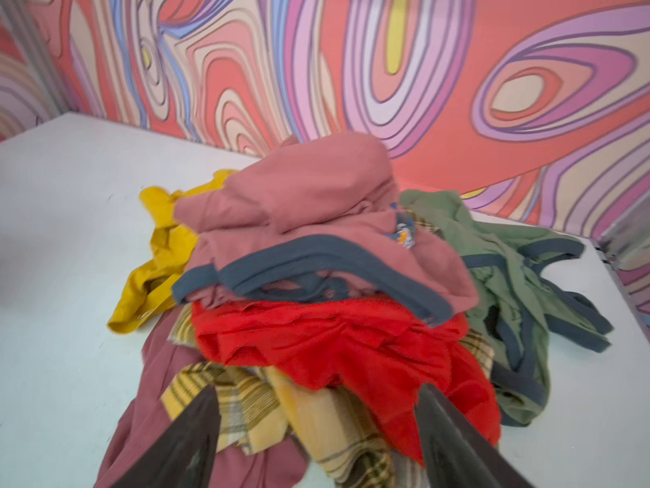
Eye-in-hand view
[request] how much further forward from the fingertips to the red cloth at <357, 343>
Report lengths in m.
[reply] 0.087 metres
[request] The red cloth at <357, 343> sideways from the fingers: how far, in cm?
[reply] right: 3.4 centimetres
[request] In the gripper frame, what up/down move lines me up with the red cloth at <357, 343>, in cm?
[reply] down: 6.4 centimetres
